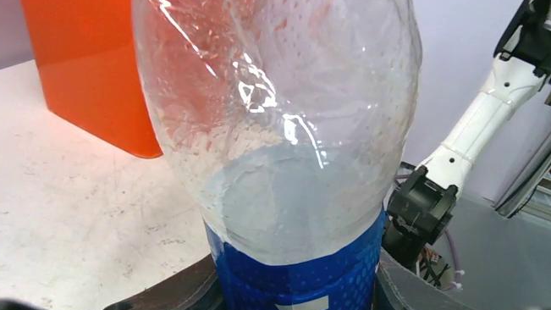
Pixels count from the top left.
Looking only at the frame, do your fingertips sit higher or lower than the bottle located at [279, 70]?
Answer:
lower
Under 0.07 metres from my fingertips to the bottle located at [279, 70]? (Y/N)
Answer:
N
